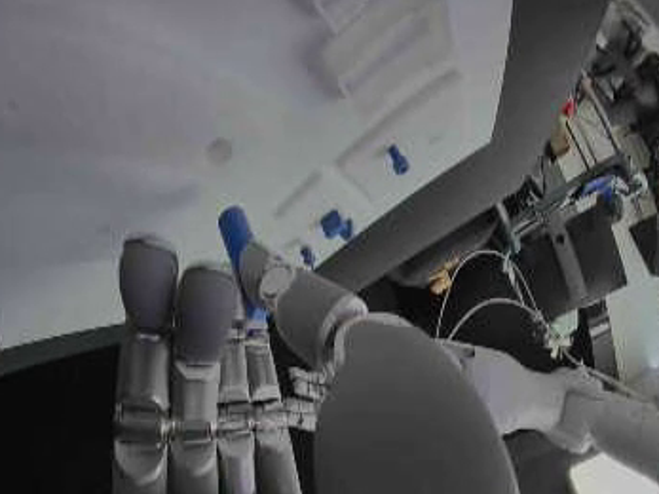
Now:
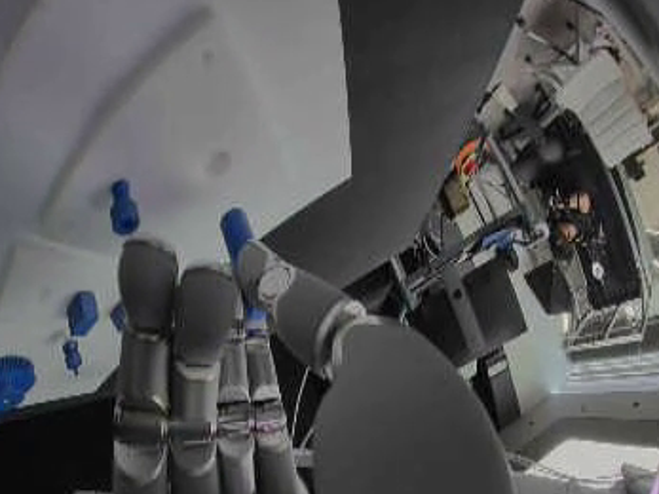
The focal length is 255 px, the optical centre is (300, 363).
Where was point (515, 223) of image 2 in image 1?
[614, 170]
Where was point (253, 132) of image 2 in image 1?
[451, 122]
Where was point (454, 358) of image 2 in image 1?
[553, 307]
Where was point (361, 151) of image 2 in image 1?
[497, 127]
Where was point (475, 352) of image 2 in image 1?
[577, 301]
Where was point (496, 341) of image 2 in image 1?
[598, 293]
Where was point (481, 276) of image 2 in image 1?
[584, 223]
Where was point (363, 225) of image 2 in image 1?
[488, 174]
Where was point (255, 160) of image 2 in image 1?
[446, 137]
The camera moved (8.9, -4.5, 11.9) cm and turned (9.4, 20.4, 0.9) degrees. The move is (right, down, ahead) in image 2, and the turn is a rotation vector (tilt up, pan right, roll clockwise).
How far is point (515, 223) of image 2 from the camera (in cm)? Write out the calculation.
Match in image 1: (614, 170)
Lens distortion: too large to triangulate
Depth ~ 76.8 cm
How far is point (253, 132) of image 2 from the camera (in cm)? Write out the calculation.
Match in image 1: (451, 122)
Lens distortion: too large to triangulate
Depth ~ 11.6 cm
